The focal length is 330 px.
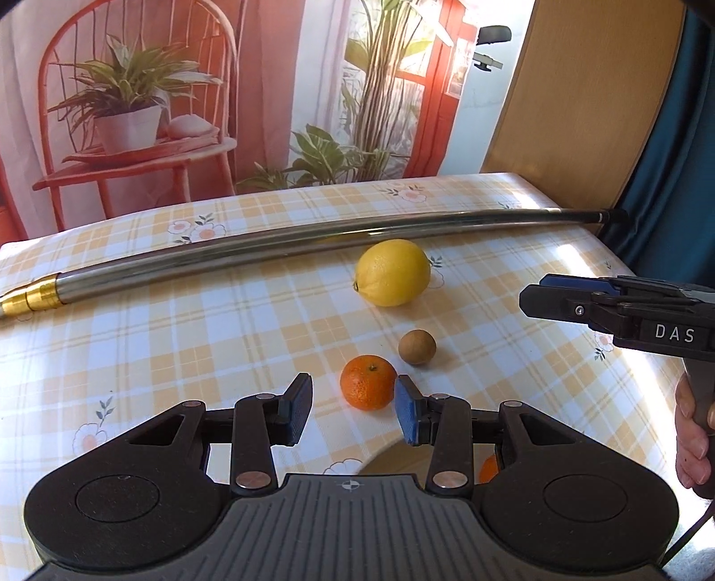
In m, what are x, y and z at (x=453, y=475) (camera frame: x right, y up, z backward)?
(0.022, -0.036, -0.061)

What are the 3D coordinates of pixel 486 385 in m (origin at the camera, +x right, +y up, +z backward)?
(0.106, -0.065, -0.241)

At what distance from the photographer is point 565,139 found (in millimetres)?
508

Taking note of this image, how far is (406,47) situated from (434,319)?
0.578 meters

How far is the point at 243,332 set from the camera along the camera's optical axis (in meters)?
0.243

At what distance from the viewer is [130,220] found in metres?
0.323

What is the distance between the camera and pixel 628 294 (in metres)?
0.166

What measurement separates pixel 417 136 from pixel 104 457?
78.3cm

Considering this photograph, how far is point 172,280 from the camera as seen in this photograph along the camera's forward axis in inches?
10.43

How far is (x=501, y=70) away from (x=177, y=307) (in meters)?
1.010

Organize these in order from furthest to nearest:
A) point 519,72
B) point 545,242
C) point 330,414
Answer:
point 519,72
point 545,242
point 330,414

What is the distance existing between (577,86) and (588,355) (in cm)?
52.6

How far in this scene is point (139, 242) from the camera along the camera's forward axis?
0.968ft

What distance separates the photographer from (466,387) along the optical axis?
0.238 meters

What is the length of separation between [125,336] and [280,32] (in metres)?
0.555

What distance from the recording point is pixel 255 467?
6.4 cm

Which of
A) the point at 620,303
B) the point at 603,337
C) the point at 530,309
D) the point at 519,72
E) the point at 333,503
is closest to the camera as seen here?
the point at 333,503

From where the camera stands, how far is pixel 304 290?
0.282 metres

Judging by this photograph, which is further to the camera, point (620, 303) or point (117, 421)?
point (117, 421)

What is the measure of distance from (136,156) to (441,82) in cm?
65.5

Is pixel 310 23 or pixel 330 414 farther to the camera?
pixel 310 23

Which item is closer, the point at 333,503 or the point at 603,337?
the point at 333,503

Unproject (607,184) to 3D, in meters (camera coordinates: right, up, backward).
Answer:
(0.536, 0.244, -0.511)
